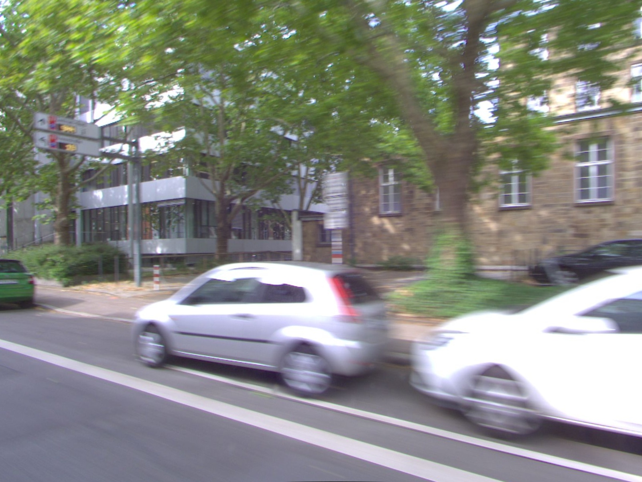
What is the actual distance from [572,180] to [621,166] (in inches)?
79.6

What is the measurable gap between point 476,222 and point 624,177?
22.8ft

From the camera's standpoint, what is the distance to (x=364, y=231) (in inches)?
1013

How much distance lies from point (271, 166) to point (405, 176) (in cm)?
976

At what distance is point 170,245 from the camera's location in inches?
1292

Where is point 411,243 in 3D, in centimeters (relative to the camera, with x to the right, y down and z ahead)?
(554, 15, 2391)

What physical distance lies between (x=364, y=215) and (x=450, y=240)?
17536 mm

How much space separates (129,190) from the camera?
36.1 metres

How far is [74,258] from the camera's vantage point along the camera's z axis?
16.3 m

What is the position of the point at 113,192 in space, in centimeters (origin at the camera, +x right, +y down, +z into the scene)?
(-1934, -432, 3761)

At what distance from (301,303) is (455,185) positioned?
204 inches

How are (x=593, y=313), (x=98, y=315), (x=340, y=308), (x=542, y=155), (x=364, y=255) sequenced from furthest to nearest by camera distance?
(x=364, y=255)
(x=542, y=155)
(x=98, y=315)
(x=340, y=308)
(x=593, y=313)

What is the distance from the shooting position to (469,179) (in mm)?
8184

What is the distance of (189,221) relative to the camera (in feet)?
109

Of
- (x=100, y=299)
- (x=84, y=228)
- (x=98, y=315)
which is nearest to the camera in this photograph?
(x=98, y=315)

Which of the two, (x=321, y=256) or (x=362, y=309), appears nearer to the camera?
(x=362, y=309)

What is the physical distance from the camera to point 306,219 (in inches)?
1112

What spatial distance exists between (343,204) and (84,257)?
12.3m

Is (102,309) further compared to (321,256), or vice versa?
(321,256)

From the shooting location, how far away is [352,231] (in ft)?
85.7

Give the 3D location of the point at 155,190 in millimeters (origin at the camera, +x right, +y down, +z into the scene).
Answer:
(-13888, -4070, 33841)

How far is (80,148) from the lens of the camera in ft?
43.7

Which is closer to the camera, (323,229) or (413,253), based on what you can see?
(413,253)
